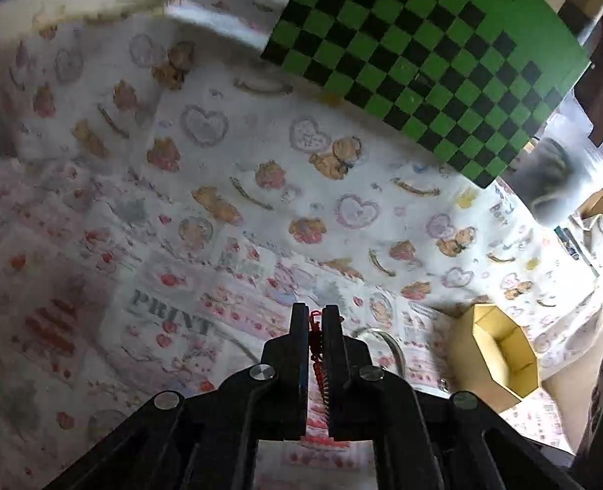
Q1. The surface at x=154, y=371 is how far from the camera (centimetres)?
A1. 14.2 centimetres

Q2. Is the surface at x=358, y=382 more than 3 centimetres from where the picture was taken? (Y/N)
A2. Y

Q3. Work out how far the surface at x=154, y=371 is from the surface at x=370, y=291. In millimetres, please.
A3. 197 millimetres

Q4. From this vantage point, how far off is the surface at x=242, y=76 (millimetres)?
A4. 169 millimetres

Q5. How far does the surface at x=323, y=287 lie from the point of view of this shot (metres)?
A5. 0.250 metres

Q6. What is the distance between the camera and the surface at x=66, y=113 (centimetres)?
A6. 18.0 centimetres

